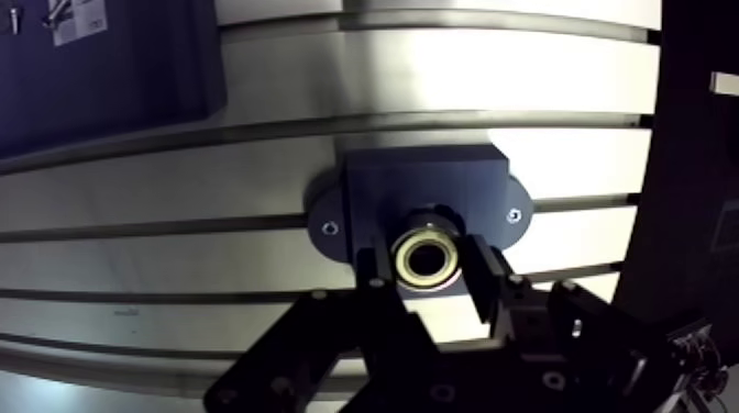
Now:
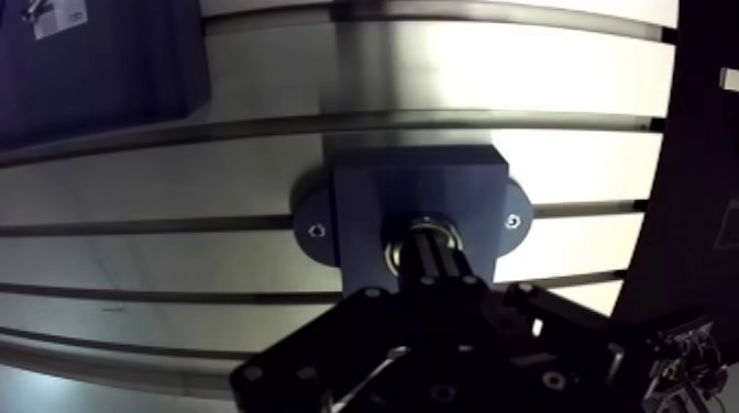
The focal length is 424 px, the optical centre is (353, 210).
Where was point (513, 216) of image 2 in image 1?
[514, 211]
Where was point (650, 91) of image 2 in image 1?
[637, 90]
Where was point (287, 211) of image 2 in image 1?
[301, 210]
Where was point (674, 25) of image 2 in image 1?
[659, 28]
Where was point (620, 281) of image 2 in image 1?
[617, 274]
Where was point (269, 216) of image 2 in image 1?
[283, 216]
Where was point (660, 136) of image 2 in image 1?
[649, 132]
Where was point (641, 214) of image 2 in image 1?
[634, 208]
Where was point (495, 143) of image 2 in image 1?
[495, 141]
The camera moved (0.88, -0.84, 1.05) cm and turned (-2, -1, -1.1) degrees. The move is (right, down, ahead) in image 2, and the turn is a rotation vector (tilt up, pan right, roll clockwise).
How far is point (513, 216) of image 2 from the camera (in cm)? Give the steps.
Same point in image 1: (514, 211)
Lens distortion: too large to triangulate
Depth ≈ 19.9 cm
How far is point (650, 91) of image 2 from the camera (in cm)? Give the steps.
Same point in image 1: (637, 90)
Lens distortion: too large to triangulate
Depth ≈ 17.4 cm
